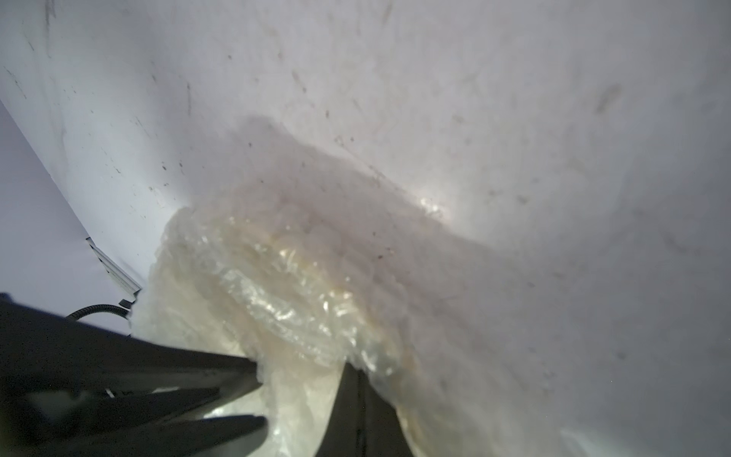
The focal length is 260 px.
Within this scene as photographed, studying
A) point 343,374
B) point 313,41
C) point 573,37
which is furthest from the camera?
point 343,374

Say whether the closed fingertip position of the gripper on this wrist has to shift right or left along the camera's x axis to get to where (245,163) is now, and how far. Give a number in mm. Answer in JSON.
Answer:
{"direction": "left", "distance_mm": 43}

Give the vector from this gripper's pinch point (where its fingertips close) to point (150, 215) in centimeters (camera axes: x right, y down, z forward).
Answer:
(-15.8, -5.8, 9.7)

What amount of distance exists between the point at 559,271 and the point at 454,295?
25 millimetres

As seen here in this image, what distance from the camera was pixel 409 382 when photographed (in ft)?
0.25

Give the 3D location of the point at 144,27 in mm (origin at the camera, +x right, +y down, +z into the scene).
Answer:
(-79, -67, 94)

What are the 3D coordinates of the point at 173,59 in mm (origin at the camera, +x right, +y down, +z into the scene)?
(-68, -56, 92)

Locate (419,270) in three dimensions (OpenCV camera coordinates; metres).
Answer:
(0.017, 0.012, 0.073)

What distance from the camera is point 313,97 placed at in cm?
6.7

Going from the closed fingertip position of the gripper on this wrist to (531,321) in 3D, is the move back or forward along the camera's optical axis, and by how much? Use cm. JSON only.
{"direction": "back", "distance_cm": 3.3}

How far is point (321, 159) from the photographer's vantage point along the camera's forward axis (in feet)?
0.24

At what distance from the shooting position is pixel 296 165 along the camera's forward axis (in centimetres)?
8.1

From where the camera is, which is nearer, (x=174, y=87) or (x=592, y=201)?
(x=592, y=201)

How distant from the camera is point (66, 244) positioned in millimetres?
457

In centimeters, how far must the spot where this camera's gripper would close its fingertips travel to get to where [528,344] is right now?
5.6

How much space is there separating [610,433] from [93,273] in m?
0.72

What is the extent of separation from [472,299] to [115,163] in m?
0.24

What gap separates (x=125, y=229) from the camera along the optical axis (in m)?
0.27

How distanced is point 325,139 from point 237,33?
0.123 ft

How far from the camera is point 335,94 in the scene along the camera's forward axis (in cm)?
6.3

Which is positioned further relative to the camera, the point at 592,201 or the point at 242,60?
the point at 242,60

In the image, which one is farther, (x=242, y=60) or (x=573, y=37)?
(x=242, y=60)

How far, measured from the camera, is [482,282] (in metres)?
0.06

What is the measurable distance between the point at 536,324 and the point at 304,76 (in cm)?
8.1

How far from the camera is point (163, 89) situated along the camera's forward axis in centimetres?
10.4

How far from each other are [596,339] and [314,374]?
0.09m

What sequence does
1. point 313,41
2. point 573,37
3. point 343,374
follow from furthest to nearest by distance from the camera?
point 343,374 > point 313,41 > point 573,37
